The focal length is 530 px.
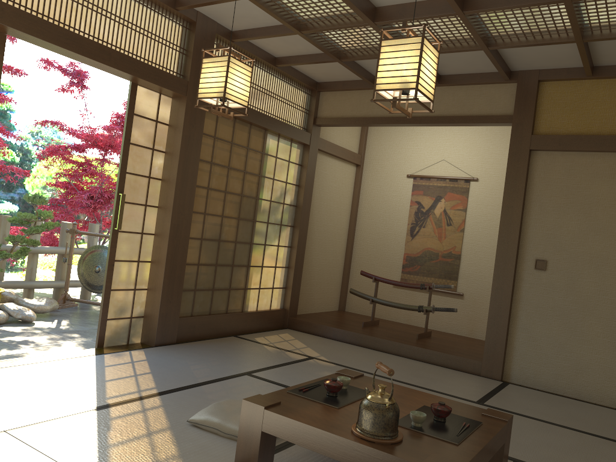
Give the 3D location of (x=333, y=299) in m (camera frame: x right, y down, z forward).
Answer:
(0.36, 0.96, 7.46)

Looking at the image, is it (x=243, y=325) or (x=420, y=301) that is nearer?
(x=243, y=325)

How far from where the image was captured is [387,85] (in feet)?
8.19

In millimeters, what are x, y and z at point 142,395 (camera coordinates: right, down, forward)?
(-1046, 1043, 3380)

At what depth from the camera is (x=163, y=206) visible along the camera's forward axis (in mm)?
4773

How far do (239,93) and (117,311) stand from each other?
7.92 ft

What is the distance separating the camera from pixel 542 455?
322 cm

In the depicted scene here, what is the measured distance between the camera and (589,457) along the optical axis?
329cm

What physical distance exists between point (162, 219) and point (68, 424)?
7.46ft

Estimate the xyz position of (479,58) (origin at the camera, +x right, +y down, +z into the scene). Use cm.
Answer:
(161, -162, 502)

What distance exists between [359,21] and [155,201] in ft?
7.71

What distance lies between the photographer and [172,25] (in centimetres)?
462

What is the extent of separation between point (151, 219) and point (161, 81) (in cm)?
121

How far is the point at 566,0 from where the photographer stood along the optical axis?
11.6 feet

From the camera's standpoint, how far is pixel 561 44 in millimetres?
4454

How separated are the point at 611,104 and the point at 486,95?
112 cm

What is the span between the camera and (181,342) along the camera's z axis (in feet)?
16.4

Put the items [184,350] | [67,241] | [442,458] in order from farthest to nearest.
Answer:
[67,241] > [184,350] > [442,458]

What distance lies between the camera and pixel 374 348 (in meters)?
5.81

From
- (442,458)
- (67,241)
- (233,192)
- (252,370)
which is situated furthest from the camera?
(67,241)

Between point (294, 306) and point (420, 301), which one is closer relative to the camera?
point (294, 306)

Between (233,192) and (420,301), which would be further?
(420,301)

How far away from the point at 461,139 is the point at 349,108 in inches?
65.1
